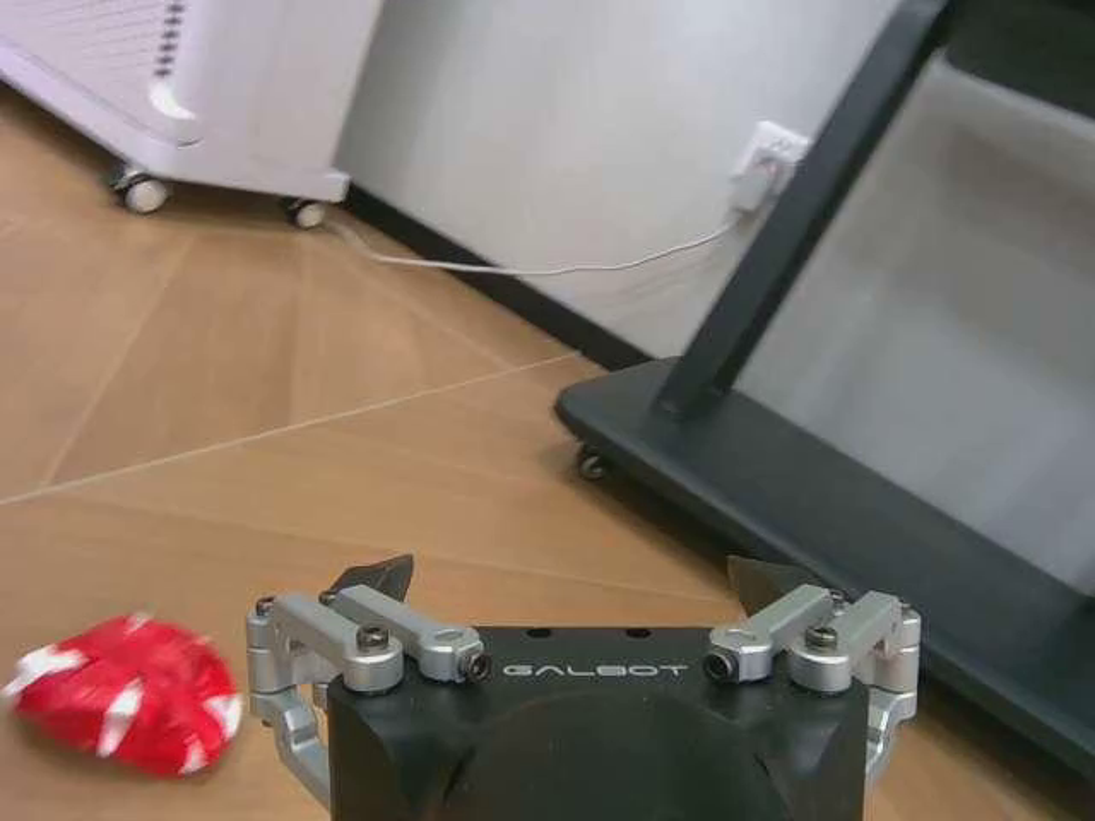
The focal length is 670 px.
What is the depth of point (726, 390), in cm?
93.1
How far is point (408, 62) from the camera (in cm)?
117.4
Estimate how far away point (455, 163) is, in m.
1.171
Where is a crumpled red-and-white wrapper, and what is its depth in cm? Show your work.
Pixel: (124, 693)
Endpoints: (103, 758), (149, 618)
Apparent size = √((149 − 103)² + (758 − 618)²) = 147 px
Physical size ≈ 6.2 cm
Depth = focal length × physical size / apparent size = 670 × 6.2 / 147 = 28.3 cm
